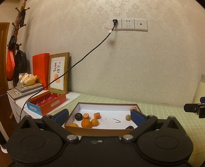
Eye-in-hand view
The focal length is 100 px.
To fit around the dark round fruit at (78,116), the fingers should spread 1.5in.
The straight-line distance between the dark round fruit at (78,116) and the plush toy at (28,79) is 27.9in.
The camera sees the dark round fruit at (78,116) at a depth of 16.9in.
